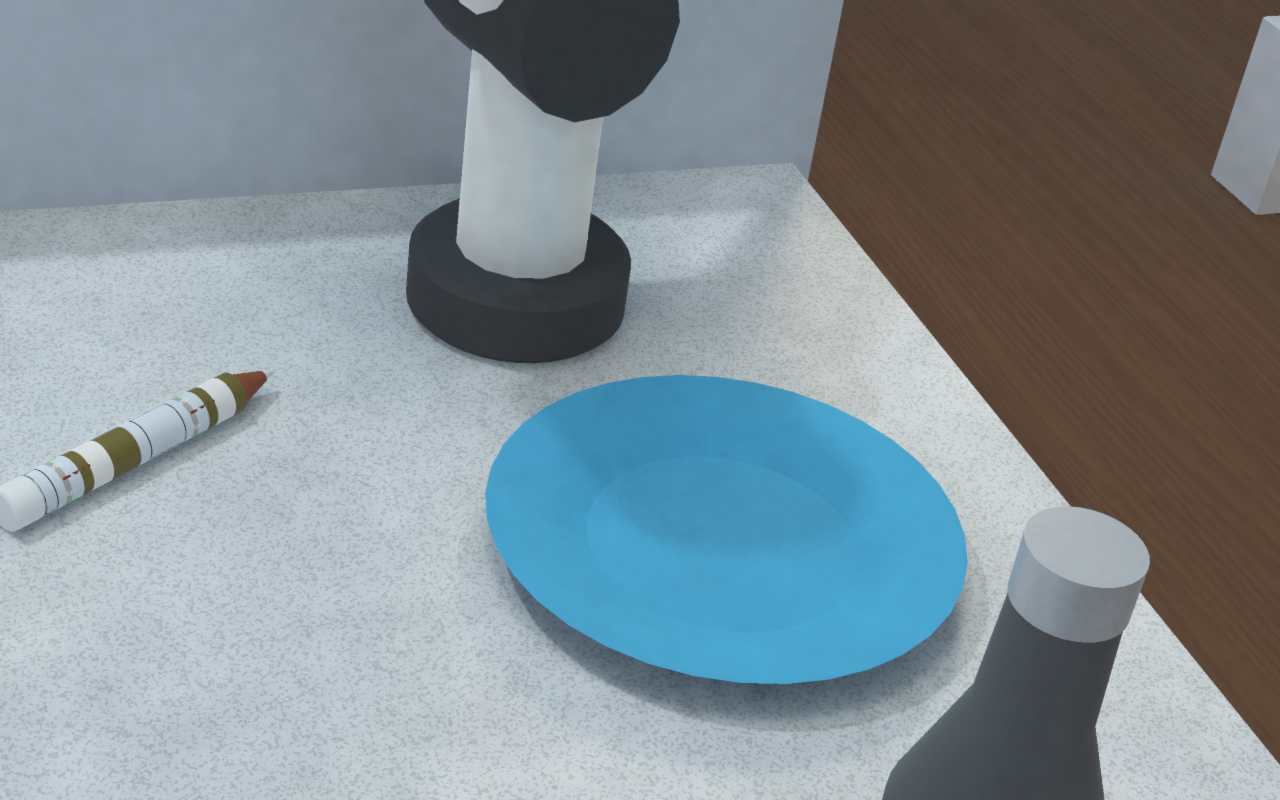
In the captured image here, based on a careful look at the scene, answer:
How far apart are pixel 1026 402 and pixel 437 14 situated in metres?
1.684

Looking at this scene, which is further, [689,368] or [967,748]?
[689,368]

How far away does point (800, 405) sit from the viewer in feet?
2.874

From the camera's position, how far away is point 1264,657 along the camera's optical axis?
2.092 metres

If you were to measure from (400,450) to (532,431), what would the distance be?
5.8cm

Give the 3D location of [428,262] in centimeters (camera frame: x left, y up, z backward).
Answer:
(9.8, 6.4, -90.1)

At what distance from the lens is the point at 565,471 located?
825 millimetres

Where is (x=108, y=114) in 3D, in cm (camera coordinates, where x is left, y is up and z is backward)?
(25.8, 13.8, -94.5)

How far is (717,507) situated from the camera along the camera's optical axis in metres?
0.828

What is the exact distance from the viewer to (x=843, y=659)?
74.2 centimetres

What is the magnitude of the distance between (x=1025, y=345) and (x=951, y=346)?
0.340ft

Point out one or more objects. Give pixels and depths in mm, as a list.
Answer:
- marker [125, 447]: 792 mm

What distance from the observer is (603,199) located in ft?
3.414

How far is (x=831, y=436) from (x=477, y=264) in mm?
183

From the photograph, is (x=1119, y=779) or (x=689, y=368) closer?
(x=1119, y=779)

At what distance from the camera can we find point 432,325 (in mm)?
906

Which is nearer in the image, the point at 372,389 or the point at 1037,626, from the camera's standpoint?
the point at 1037,626

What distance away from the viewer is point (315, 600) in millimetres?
755
